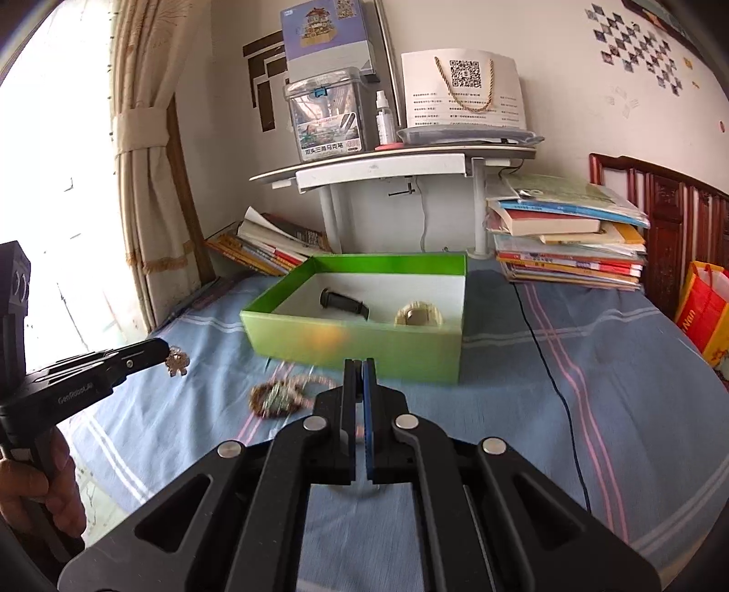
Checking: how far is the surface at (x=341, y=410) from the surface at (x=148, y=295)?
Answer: I get 58.7 centimetres.
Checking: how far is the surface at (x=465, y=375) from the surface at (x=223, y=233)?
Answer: I get 64.0 centimetres.
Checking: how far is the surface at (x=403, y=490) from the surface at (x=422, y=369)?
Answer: I get 13.0 centimetres.
